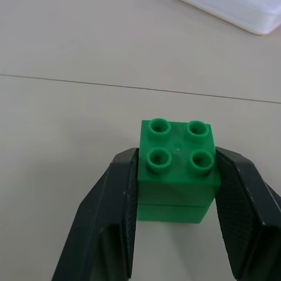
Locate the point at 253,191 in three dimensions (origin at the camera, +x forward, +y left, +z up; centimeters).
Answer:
(6.3, -3.2, -1.4)

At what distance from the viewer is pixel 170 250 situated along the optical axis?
96 millimetres

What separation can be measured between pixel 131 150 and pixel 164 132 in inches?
0.59

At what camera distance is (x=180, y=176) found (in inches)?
3.30

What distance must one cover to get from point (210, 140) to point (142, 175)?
0.032 meters

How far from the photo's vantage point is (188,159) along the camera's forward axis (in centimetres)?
8.8

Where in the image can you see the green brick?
(176, 170)

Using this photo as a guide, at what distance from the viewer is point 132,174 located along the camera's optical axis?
7.7 centimetres

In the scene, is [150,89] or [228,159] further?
[150,89]

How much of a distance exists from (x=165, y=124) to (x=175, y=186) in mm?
27

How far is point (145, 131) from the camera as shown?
0.098 metres

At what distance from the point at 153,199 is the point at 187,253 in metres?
0.028

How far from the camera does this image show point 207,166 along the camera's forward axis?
81 millimetres

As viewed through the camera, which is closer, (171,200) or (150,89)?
(171,200)

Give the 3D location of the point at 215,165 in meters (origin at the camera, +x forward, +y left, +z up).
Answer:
(0.086, -0.029, -0.010)

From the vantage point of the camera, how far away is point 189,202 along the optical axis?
94 millimetres

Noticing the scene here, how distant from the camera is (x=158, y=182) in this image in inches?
3.29
